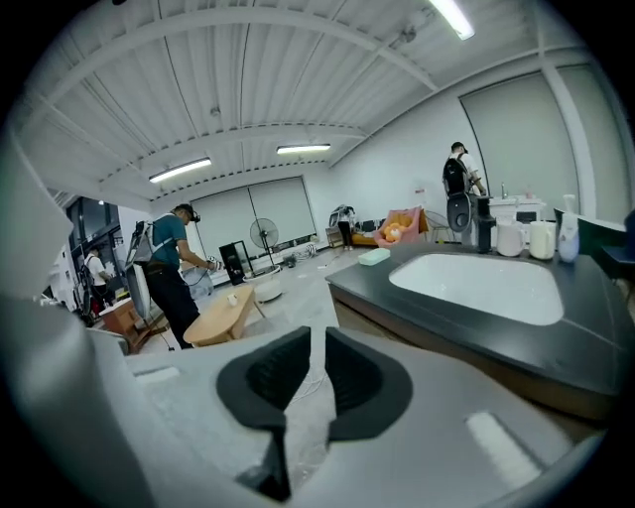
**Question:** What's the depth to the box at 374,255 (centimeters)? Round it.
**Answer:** The box at 374,255 sits about 57 cm away.

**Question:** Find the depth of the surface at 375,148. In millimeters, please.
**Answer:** About 3043 mm from the camera.

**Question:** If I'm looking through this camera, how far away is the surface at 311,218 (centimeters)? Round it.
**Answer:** 485 cm or so.

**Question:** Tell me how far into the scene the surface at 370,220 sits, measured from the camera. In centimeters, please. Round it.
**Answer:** Close to 395 cm.

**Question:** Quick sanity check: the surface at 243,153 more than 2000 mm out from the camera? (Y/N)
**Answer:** Y

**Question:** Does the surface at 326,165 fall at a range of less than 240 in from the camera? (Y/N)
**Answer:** Y

